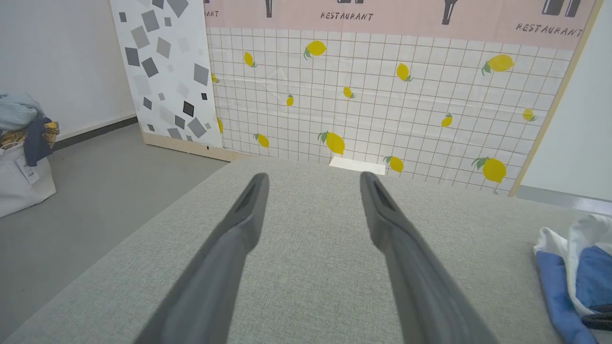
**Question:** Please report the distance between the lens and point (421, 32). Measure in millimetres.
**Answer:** 740mm

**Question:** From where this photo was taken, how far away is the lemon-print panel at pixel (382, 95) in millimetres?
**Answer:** 860mm

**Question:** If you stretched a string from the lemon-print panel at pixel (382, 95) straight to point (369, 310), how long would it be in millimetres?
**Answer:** 789mm

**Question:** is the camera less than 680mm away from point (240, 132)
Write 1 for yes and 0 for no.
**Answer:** 0

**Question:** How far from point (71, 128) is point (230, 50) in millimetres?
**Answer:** 1195mm

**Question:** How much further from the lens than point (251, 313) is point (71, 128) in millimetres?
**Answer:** 1158mm

